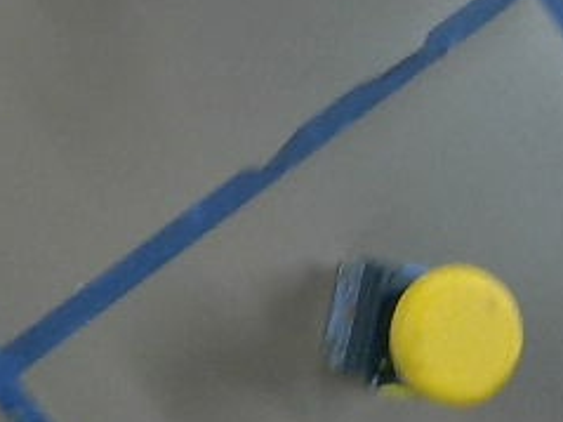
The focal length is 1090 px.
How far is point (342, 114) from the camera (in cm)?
37.6
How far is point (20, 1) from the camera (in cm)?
35.2
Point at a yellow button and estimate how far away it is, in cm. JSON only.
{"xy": [458, 328], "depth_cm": 29.5}
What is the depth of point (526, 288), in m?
0.386
